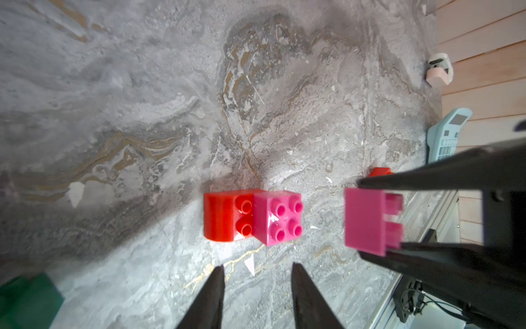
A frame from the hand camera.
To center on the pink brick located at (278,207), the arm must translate right.
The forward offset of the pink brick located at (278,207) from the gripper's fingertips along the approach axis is 0.036 m.
